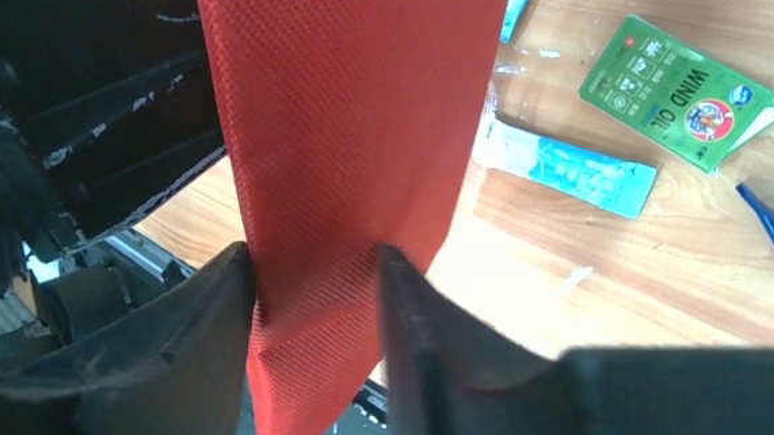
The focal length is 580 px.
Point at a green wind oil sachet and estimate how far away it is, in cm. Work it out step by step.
Location: (683, 92)
Edge pixels: (603, 53), (743, 133)
Size in the image = sqrt((743 - 603)^2 + (133 - 53)^2) = 161 px
Physical size: about 5.6 cm
Depth = focal length * physical size / size in the image = 580 * 5.6 / 161 = 20.2 cm
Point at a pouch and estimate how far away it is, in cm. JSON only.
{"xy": [351, 67], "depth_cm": 11.6}
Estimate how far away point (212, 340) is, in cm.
10.0
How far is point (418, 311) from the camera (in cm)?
9.5
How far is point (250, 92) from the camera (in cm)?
10.1
